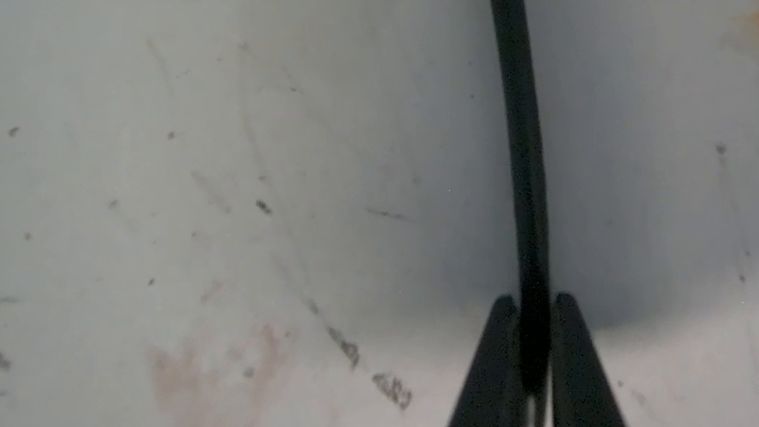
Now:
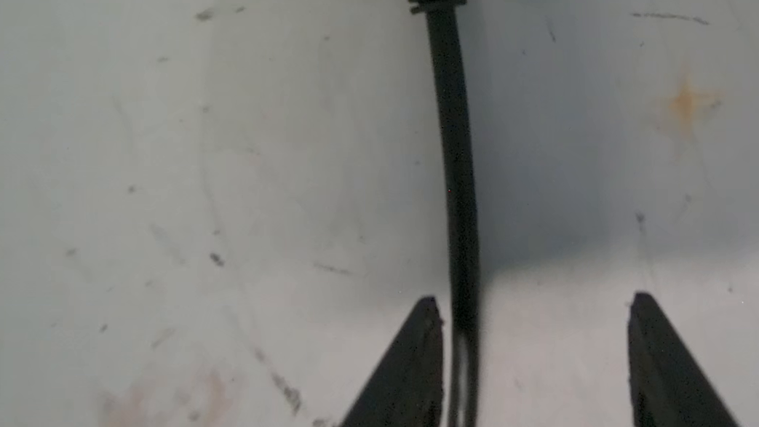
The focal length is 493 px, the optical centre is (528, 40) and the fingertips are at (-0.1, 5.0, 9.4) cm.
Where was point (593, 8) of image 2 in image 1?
out of view
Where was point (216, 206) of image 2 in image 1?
[260, 150]
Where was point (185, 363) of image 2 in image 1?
[236, 316]
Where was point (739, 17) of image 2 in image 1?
out of view
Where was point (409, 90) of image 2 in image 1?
[460, 16]
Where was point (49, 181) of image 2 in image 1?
[85, 129]
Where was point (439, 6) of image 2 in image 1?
out of view
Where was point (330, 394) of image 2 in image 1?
[390, 347]
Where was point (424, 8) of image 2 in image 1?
out of view
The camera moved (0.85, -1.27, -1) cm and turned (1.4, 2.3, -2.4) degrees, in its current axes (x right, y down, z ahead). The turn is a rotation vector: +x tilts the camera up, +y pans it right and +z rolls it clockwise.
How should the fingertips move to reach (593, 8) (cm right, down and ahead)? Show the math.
Match in image 1: out of view, so can't triangulate
Depth ≈ 10.7 cm
Right of the camera = (x - centre x) * depth / focal length = (593 - 528) * 10.7 / 493 = 1.4 cm
Down from the camera = (y - centre y) * depth / focal length = (8 - 40) * 10.7 / 493 = -0.7 cm
Offset = (right, down, depth) - fingertips = (1.4, -0.7, 10.7) - (-0.1, 5.0, 9.4) = (1.5, -5.7, 1.3) cm
Between the fingers? no
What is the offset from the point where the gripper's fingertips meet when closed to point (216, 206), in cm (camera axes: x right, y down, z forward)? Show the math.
Match in image 1: (260, 150)
Lens distortion: small
With the camera's turn undone = (260, 150) rotated by (-1.4, -2.3, 2.4) degrees = (227, 153)
Disparity in y = 153 - 206 = -53 px
Pixels from centre = 153 - 40 = 113 px
Depth = (focal length * move down - pixels from centre * move ahead) / disparity = (493 * (-1.27) - 113 * (-1)) / (-53) = (-626.11 - (-113)) / (-53) = -513.11 / (-53) = 9.7 cm
Right of the camera ≈ -6.2 cm
Down from the camera ≈ 3.1 cm
Offset = (right, down, depth) - fingertips = (-6.2, 3.1, 9.7) - (-0.1, 5.0, 9.4) = (-6.1, -1.9, 0.3) cm
Between the fingers? no
